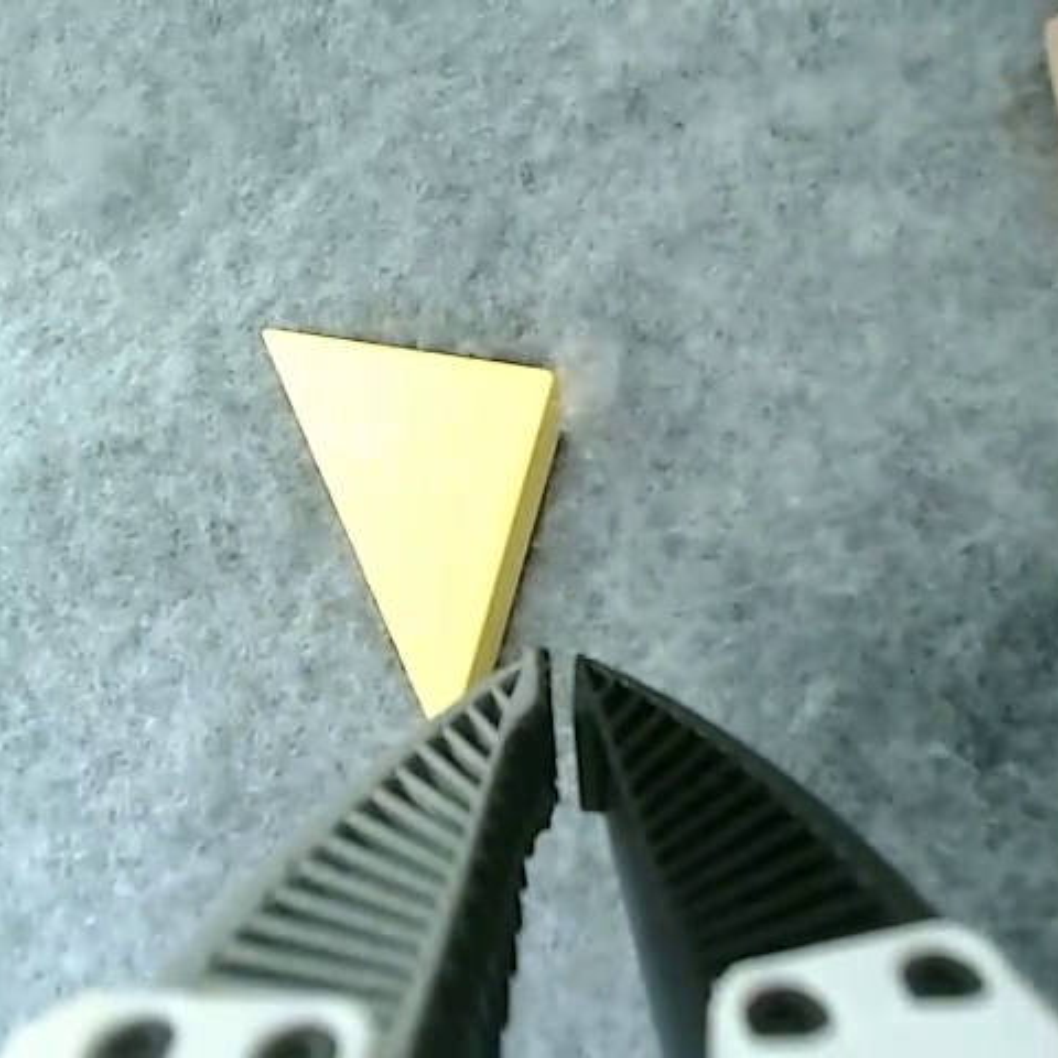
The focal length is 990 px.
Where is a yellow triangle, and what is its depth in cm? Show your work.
Location: (424, 474)
Edge pixels: (344, 525), (561, 432)
Span in the image = √((561 − 344)² + (525 − 432)²) = 236 px
Actual span ≈ 4.4 cm
Distance from the camera = focal length × actual span ÷ span in the image = 990 × 4.4 ÷ 236 = 18.5 cm
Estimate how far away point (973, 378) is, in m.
0.151
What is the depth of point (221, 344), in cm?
21.3
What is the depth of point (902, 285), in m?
0.158
